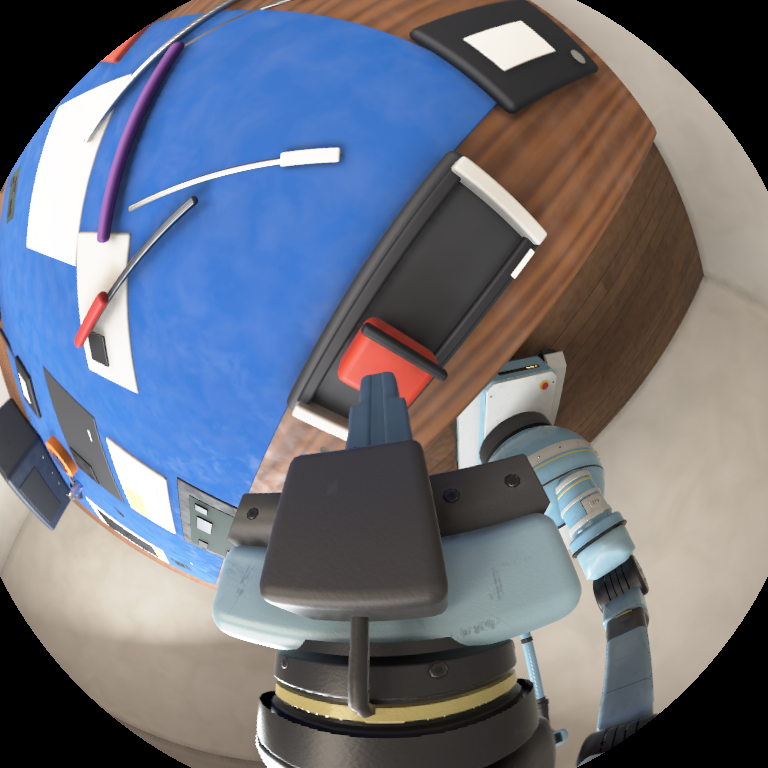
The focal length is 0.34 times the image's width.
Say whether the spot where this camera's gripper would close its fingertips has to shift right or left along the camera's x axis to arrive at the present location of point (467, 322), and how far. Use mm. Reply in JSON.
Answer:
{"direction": "right", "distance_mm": 69}

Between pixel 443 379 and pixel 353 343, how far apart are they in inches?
2.72

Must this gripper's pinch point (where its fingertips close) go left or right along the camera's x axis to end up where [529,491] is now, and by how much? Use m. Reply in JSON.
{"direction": "right", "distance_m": 0.040}

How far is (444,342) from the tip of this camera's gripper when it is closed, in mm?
83

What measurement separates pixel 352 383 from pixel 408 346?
0.050 m

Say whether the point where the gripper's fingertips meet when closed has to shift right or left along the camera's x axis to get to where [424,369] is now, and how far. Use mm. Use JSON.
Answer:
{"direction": "right", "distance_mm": 29}

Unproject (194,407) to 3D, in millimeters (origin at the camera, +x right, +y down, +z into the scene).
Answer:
(-243, 30, 269)

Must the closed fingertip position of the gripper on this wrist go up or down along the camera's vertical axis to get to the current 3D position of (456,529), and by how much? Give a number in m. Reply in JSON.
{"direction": "down", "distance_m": 0.030}

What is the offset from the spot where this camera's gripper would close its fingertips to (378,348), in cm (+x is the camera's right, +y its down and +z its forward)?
(-0.2, -2.9, 1.7)

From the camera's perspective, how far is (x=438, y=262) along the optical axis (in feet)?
0.593

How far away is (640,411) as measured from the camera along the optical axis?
1.172 m

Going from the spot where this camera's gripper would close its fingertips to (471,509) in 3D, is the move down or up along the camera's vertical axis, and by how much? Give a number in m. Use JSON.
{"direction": "down", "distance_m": 0.027}

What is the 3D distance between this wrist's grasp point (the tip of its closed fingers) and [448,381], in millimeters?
131

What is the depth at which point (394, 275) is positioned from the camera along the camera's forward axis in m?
0.186

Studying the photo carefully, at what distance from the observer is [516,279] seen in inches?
8.36

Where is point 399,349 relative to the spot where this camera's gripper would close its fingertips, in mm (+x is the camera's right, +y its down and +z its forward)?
(12, -28, 9)

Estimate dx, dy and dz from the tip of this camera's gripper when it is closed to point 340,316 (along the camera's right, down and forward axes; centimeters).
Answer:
(-3.3, -5.9, 4.3)

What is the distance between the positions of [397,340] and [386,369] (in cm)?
2.4

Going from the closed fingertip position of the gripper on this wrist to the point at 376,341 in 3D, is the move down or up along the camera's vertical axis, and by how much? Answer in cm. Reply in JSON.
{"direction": "up", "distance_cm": 3.2}

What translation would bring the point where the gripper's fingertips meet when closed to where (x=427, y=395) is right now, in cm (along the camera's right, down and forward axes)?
(4.8, 0.7, 11.9)
